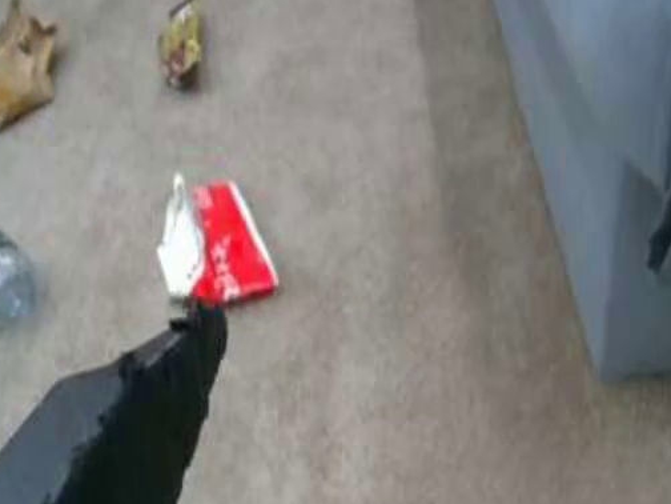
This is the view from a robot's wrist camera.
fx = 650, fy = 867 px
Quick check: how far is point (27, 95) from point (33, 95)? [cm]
0.9 cm
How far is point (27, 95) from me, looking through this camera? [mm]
993 mm
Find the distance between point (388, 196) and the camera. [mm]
742 mm
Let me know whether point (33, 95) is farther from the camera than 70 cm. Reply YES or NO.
YES
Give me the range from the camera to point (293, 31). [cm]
103.1 cm
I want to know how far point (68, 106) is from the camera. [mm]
999 mm
